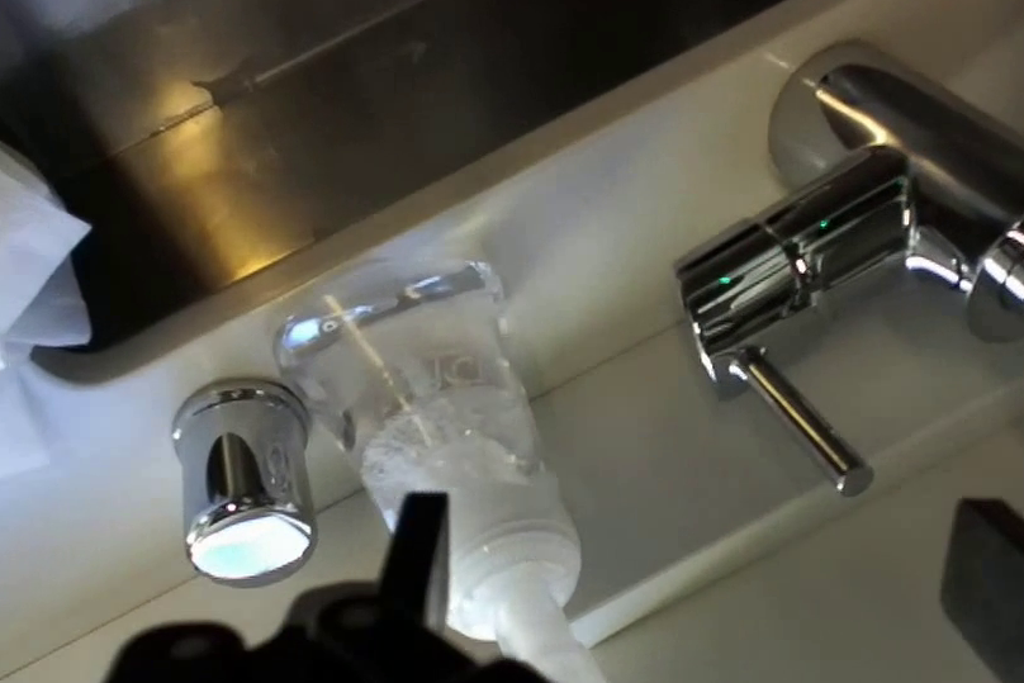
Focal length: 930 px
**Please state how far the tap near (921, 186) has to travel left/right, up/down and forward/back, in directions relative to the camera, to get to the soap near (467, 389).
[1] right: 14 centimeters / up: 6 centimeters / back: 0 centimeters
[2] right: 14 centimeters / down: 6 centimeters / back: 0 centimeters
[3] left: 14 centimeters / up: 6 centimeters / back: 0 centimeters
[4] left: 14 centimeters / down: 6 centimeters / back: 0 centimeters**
[4]

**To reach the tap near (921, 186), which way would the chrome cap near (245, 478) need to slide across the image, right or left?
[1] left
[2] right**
[2]

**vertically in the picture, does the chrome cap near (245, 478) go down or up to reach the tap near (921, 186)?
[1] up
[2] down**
[1]

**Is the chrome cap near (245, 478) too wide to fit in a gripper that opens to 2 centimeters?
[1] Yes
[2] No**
[1]

